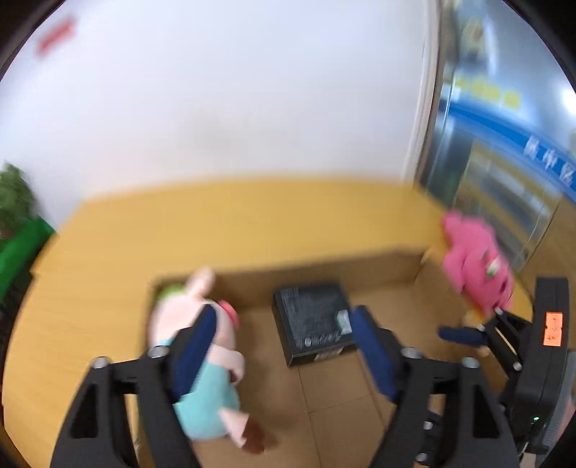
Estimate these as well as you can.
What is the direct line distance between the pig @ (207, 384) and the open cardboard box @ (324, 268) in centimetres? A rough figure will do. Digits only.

21

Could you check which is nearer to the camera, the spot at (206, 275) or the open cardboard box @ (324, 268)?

spot at (206, 275)

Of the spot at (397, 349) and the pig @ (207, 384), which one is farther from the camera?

pig @ (207, 384)

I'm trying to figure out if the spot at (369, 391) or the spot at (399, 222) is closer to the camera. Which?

spot at (369, 391)

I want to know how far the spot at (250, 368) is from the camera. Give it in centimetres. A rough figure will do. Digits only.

25

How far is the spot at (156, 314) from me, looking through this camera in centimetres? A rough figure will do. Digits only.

20

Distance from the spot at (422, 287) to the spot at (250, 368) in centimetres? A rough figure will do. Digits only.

32

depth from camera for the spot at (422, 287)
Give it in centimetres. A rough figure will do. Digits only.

35

